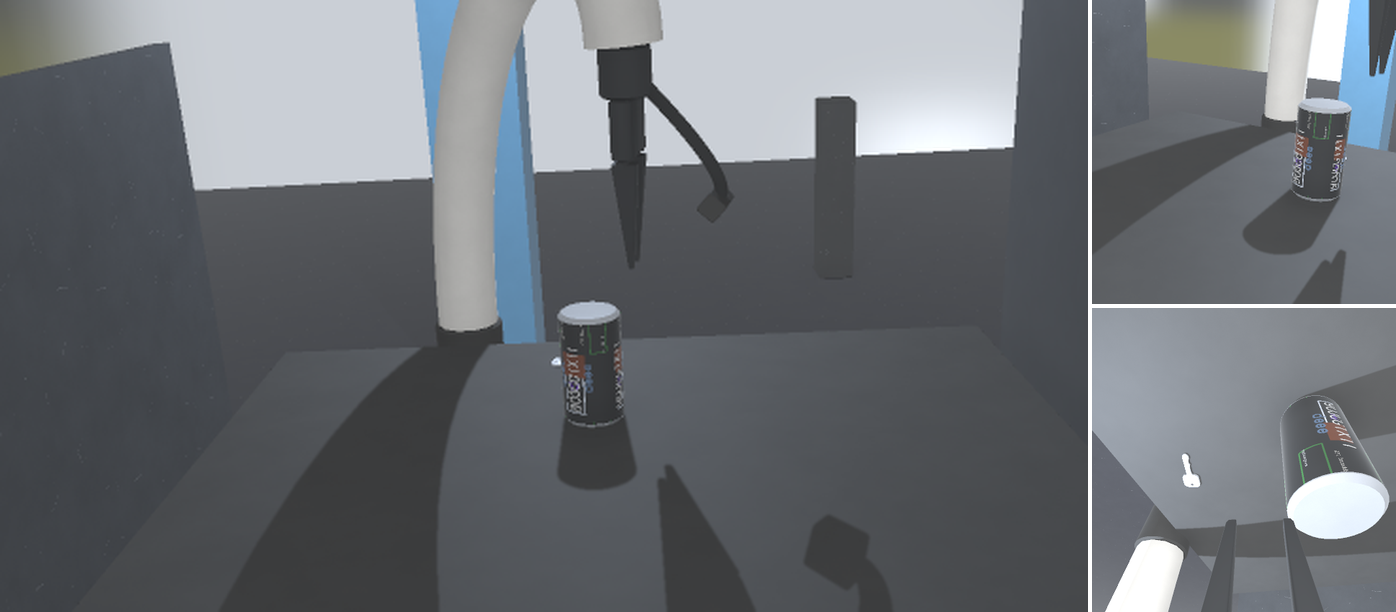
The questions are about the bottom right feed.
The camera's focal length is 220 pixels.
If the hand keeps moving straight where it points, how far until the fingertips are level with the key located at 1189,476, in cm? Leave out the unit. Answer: 16.0
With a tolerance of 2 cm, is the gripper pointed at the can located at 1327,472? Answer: Nope.
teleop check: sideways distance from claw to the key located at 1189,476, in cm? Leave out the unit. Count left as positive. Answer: +8.8
